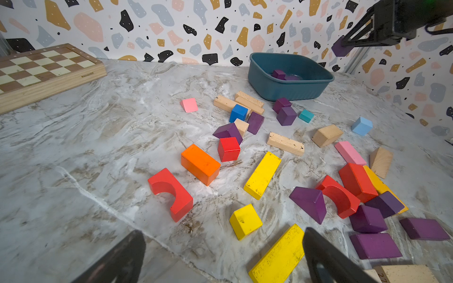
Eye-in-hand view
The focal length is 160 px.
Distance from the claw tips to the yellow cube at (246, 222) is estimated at eleven centimetres.
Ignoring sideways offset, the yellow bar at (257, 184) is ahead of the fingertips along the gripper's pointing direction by thirteen centimetres.
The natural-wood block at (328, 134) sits thirty-four centimetres from the gripper's fingertips.
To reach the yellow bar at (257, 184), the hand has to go right.
